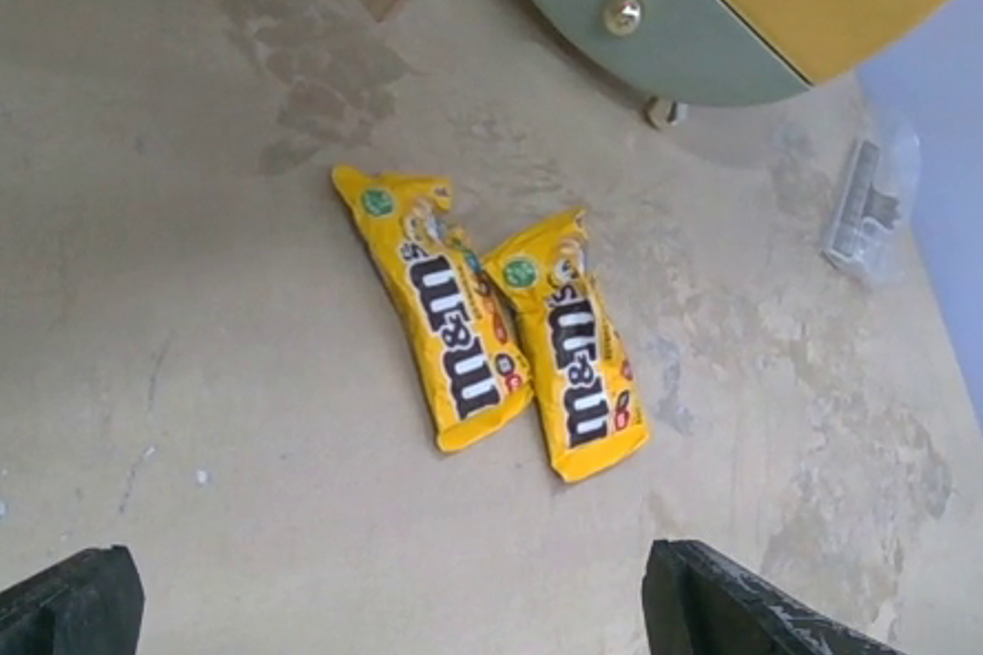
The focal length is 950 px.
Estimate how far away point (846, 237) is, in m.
0.664
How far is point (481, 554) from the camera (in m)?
0.411
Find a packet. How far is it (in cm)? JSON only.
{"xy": [472, 364], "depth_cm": 41.7}
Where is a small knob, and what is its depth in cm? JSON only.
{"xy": [621, 7], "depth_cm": 49.5}
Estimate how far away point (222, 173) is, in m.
0.393
